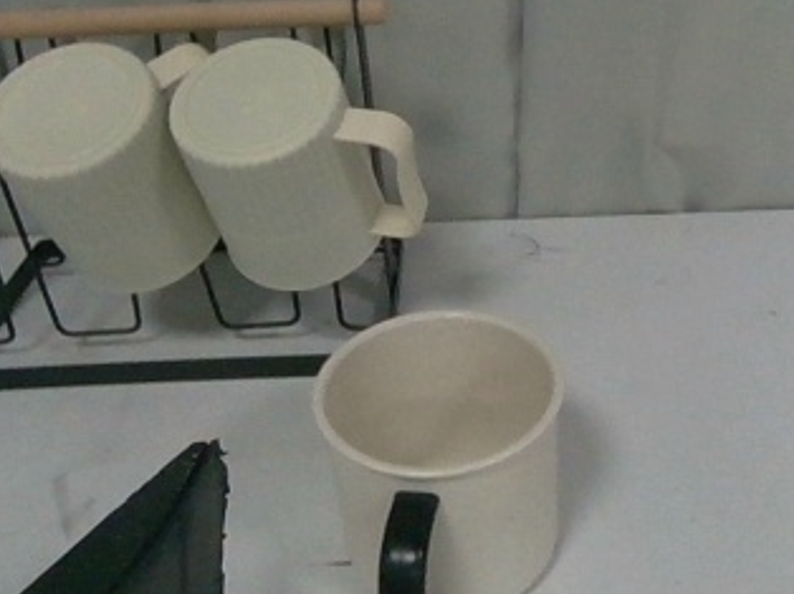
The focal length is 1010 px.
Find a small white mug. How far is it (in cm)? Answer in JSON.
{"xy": [72, 127], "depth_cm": 42.3}
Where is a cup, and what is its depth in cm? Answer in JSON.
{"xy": [438, 400], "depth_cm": 44.0}
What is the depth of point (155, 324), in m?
0.54
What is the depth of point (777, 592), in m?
0.39
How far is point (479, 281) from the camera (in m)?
0.58
